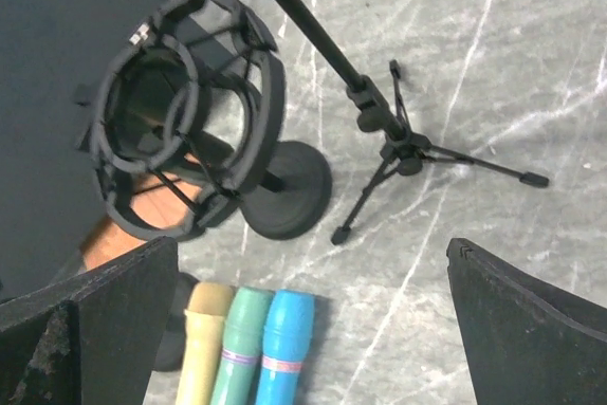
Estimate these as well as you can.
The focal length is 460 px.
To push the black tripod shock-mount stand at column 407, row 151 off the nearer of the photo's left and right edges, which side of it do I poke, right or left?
Left
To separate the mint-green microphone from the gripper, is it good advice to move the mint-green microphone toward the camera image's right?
No
